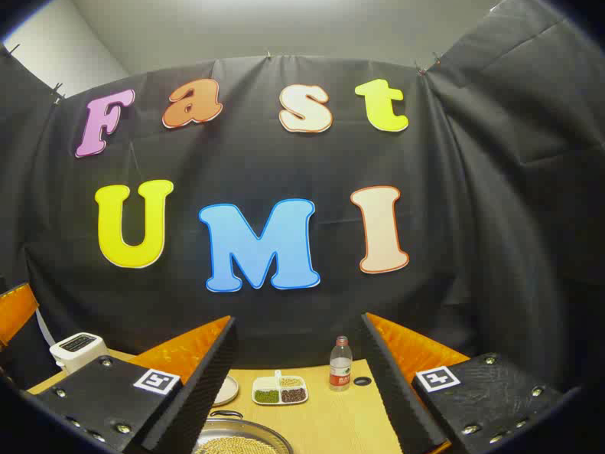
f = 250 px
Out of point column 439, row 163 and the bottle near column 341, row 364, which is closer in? the bottle near column 341, row 364
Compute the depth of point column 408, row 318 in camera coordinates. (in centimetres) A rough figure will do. 75 centimetres
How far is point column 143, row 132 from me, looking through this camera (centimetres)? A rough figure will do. 68 centimetres
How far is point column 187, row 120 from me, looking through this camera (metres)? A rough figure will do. 0.70 metres
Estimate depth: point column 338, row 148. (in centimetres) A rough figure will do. 76 centimetres
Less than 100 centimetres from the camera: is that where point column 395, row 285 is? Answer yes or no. yes
